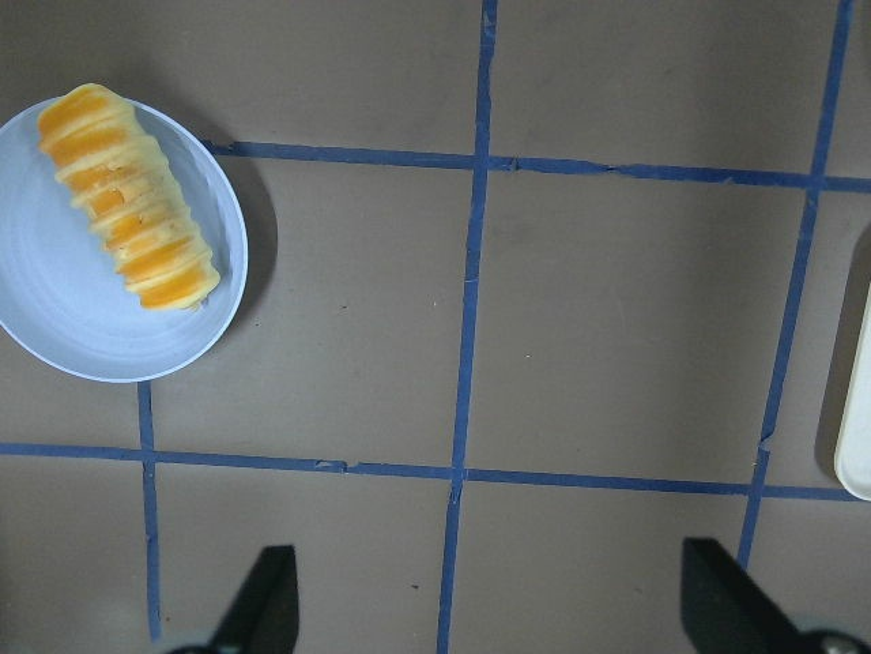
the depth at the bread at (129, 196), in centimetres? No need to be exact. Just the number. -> 40
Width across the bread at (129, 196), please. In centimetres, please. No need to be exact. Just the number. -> 6
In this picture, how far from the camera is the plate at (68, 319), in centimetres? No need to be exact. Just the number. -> 47
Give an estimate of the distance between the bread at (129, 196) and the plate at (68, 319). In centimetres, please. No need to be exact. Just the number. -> 13
